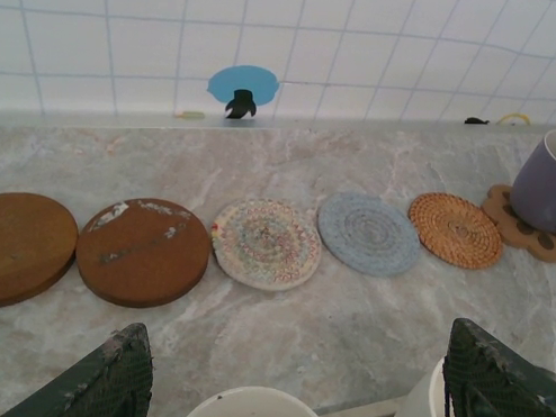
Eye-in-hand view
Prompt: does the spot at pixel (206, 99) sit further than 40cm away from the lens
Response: Yep

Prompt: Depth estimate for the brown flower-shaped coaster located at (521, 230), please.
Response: Roughly 49.6cm

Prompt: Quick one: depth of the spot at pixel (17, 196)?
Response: Roughly 38.9cm

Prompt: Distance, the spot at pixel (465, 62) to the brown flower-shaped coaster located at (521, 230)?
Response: Roughly 26.1cm

